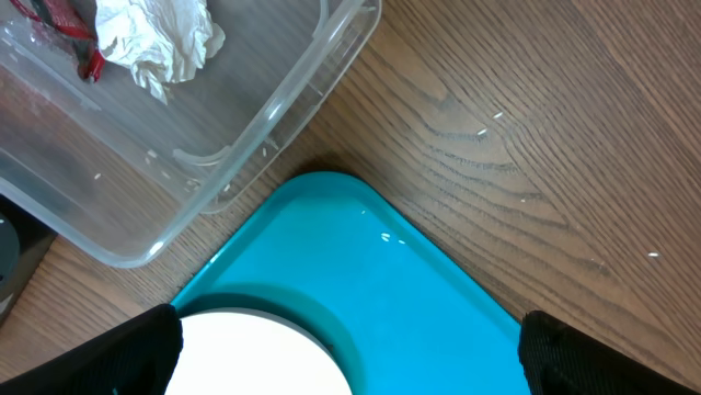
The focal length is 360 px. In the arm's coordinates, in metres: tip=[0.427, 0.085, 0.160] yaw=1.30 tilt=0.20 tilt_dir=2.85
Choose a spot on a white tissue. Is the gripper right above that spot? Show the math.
White tissue: pixel (159, 36)
Going straight down, the gripper lands at: (350, 189)
Error right in the image ≈ -0.101 m
Error up in the image ≈ 0.092 m
Image right, in the arm's axes = (cos(yaw), sin(yaw)) = (cos(1.30), sin(1.30)) = (0.267, 0.964)
Image up, in the arm's axes = (-sin(yaw), cos(yaw)) = (-0.964, 0.267)
Move = error right * image right + error up * image up = -0.101 * (0.267, 0.964) + 0.092 * (-0.964, 0.267) = (-0.116, -0.073) m
Goal = tip + move = (0.427, 0.085) + (-0.116, -0.073) = (0.311, 0.012) m
Length of the move = sqrt((-0.116)^2 + (-0.073)^2) = 0.137 m
Lined up (within 0.02 m)? 0.137 >= 0.02, so no
